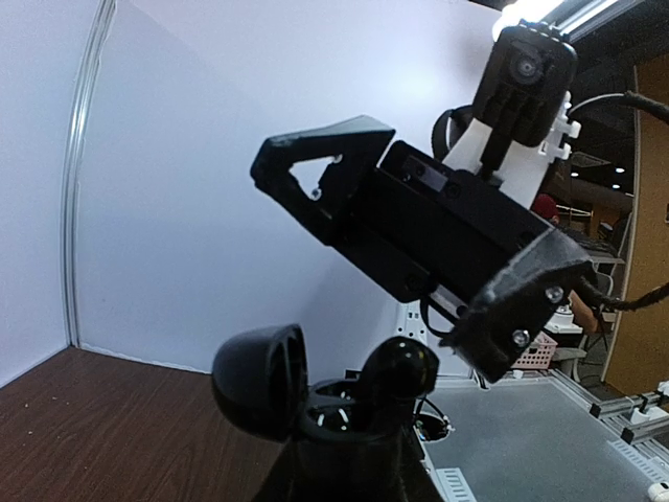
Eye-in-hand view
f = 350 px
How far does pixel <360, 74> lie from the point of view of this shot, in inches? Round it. about 27 inches
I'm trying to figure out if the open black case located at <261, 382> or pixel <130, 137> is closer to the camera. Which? the open black case located at <261, 382>
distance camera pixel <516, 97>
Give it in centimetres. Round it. about 13 centimetres
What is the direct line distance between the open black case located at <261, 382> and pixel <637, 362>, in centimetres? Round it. about 306 centimetres
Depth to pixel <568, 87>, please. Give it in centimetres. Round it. about 11 centimetres
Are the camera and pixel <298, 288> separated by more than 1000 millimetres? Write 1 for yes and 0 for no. 0
